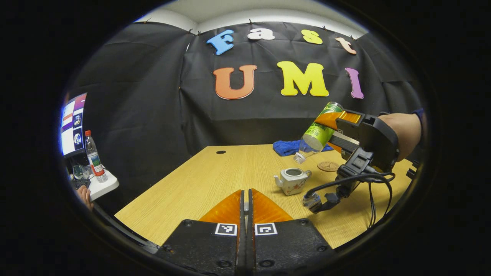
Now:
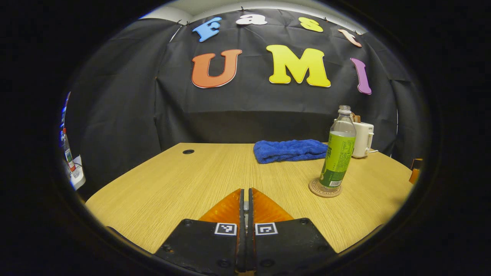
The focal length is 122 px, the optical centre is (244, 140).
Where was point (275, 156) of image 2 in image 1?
[292, 150]
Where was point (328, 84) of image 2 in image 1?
[327, 94]
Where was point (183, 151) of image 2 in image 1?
[216, 152]
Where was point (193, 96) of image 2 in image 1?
[218, 106]
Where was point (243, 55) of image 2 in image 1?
[258, 70]
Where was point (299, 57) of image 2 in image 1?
[303, 72]
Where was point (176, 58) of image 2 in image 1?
[197, 71]
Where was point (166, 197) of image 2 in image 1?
[226, 182]
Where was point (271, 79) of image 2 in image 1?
[282, 92]
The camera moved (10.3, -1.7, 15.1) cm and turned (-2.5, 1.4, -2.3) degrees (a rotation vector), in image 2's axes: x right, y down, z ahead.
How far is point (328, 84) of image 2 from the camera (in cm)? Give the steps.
In image 1: (327, 94)
Lens distortion: too large to triangulate
Estimated depth ≈ 48.1 cm
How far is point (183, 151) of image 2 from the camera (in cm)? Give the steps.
In image 1: (216, 152)
Lens distortion: too large to triangulate
Estimated depth ≈ 49.9 cm
